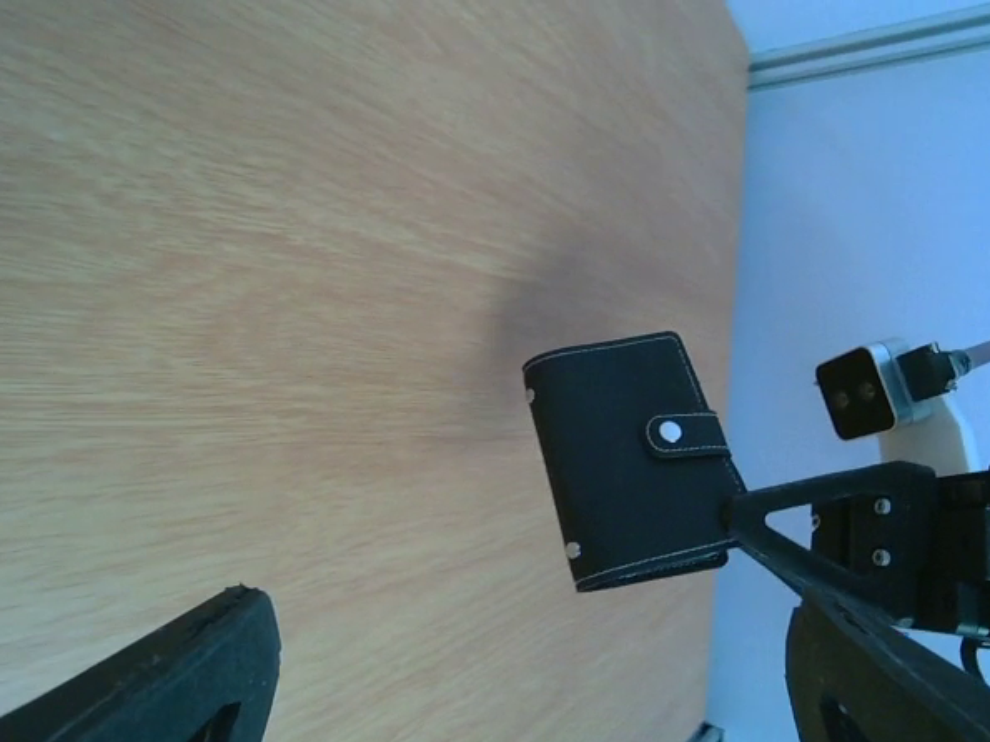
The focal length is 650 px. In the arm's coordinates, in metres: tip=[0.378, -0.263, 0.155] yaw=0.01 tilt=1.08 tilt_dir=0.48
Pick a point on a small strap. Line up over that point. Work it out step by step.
Small strap: at (671, 433)
Going straight down, the gripper lands at: (65, 507)
Error right in the picture ≈ 0.185 m
Error up in the picture ≈ 0.010 m
Picture right, in the arm's axes = (cos(yaw), sin(yaw)) = (cos(0.01), sin(0.01)) = (1.000, 0.010)
Picture up, in the arm's axes = (-sin(yaw), cos(yaw)) = (-0.010, 1.000)
Move = error right × picture right + error up × picture up = 0.185 × (1.000, 0.010) + 0.010 × (-0.010, 1.000) = (0.185, 0.012) m
New position = tip + move = (0.378, -0.263) + (0.185, 0.012) = (0.563, -0.251) m
Distance to move = √(0.185² + 0.012²) = 0.185 m
Already lined up (within 0.02 m)? 0.185 ≥ 0.02, so no
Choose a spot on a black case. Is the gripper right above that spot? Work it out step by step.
Black case: at (641, 498)
Going straight down, the gripper lands at: (65, 507)
Error right in the picture ≈ 0.168 m
Error up in the picture ≈ -0.016 m
Picture right, in the arm's axes = (cos(yaw), sin(yaw)) = (cos(0.01), sin(0.01)) = (1.000, 0.010)
Picture up, in the arm's axes = (-sin(yaw), cos(yaw)) = (-0.010, 1.000)
Move = error right × picture right + error up × picture up = 0.168 × (1.000, 0.010) + (-0.016) × (-0.010, 1.000) = (0.168, -0.014) m
New position = tip + move = (0.378, -0.263) + (0.168, -0.014) = (0.546, -0.277) m
Distance to move = √(0.168² + (-0.014)²) = 0.169 m
Lined up (within 0.02 m)? 0.169 ≥ 0.02, so no
